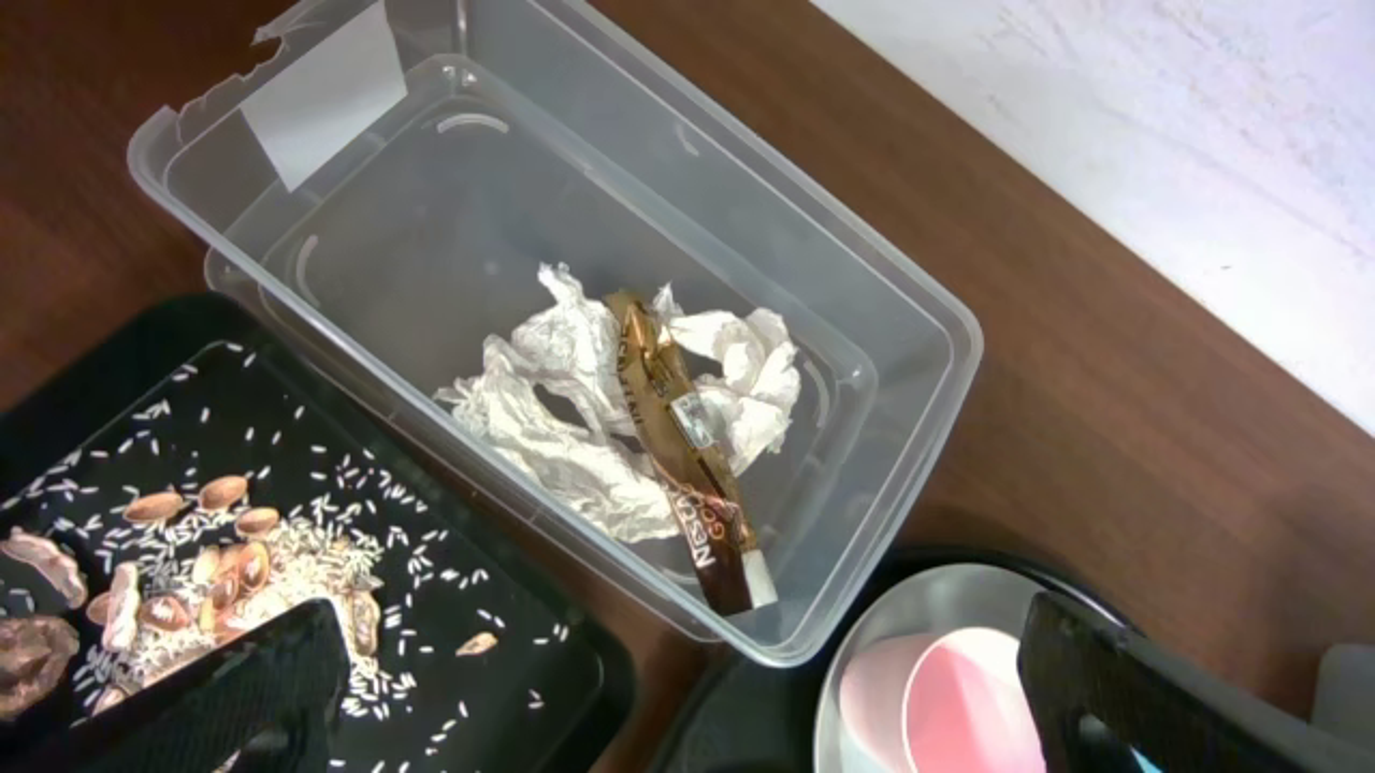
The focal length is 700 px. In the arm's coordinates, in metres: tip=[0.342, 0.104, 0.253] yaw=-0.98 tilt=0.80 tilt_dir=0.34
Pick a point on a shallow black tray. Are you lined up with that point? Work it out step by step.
Shallow black tray: pixel (194, 355)
Going straight down, the gripper lands at: (552, 615)
Error right in the image ≈ -0.177 m
Error up in the image ≈ 0.115 m
Image right, in the arm's axes = (cos(yaw), sin(yaw)) = (cos(-0.98), sin(-0.98)) = (0.557, -0.830)
Image up, in the arm's axes = (-sin(yaw), cos(yaw)) = (0.830, 0.557)
Move = error right * image right + error up * image up = -0.177 * (0.557, -0.830) + 0.115 * (0.830, 0.557) = (-0.003, 0.211) m
New position = tip + move = (0.342, 0.104) + (-0.003, 0.211) = (0.339, 0.315) m
Length of the move = sqrt((-0.003)^2 + 0.211^2) = 0.211 m
Lined up (within 0.02 m)? 0.211 >= 0.02, so no
